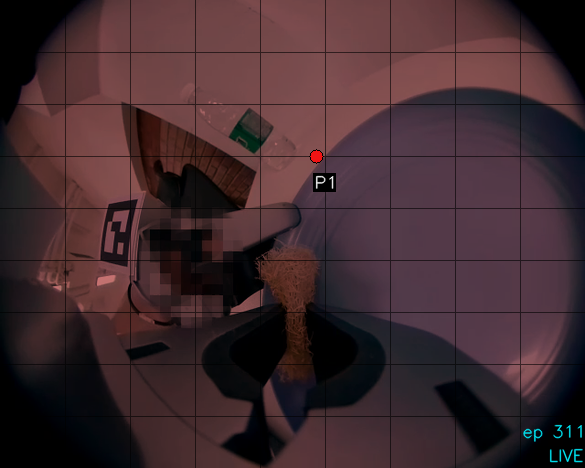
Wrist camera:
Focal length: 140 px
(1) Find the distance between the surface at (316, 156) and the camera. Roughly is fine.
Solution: 0.19 m
